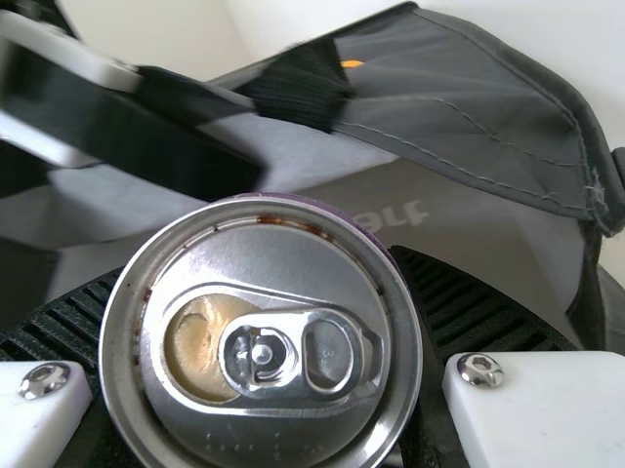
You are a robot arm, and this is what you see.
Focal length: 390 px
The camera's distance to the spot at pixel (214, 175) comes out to fifteen centimetres.
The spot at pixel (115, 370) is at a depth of seven centimetres.
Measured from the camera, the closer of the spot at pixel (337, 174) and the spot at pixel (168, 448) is the spot at pixel (168, 448).
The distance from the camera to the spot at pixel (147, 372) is seven centimetres.
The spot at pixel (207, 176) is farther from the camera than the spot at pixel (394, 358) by eight centimetres.
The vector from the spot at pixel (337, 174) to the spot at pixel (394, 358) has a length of twelve centimetres.
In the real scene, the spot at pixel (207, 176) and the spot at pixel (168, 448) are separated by ten centimetres, point to point.
